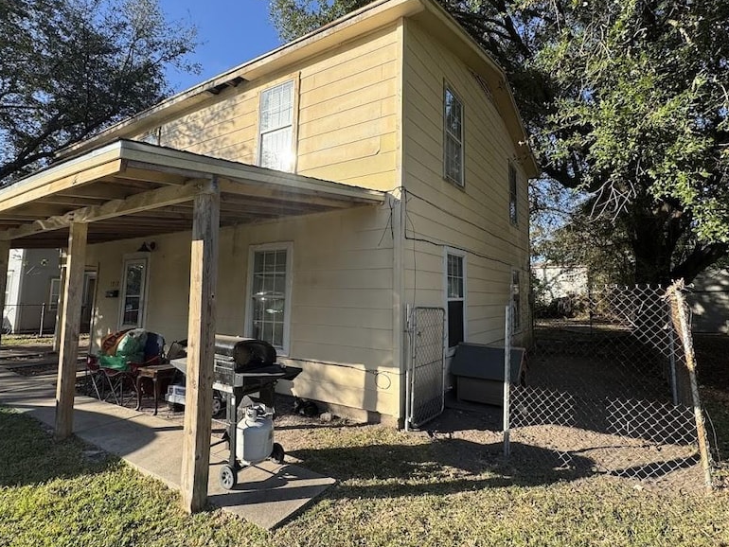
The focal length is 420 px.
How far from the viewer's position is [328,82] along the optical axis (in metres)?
6.34

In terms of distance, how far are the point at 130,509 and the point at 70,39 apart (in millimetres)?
14356

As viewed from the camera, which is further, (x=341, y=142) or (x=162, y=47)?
(x=162, y=47)

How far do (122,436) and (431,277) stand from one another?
170 inches

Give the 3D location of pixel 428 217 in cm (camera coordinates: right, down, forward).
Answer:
(95, -84, 609)

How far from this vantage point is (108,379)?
6651mm

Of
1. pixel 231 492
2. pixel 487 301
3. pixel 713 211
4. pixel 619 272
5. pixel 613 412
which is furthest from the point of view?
pixel 619 272

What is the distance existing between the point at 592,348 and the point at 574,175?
17.3 ft

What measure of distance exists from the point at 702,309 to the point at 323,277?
19.3 metres

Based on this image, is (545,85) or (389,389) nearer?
(389,389)

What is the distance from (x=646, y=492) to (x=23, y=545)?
4.90 m

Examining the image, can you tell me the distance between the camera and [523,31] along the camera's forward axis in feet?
36.6

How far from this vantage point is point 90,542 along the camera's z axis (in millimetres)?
3060

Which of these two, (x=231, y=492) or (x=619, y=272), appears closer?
(x=231, y=492)

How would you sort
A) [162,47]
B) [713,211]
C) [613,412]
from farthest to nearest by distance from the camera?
1. [162,47]
2. [613,412]
3. [713,211]

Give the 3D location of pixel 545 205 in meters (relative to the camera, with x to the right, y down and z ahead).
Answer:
(8.01, -3.01, 18.03)

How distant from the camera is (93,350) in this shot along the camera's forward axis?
10196 millimetres

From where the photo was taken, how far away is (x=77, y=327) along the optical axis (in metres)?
4.77

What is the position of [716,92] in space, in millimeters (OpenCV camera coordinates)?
(4719, -2436, 5335)

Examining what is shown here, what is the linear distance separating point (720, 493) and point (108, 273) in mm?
11609

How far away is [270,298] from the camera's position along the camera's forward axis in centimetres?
675

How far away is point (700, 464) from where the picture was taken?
431 centimetres

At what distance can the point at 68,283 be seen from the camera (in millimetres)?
4874
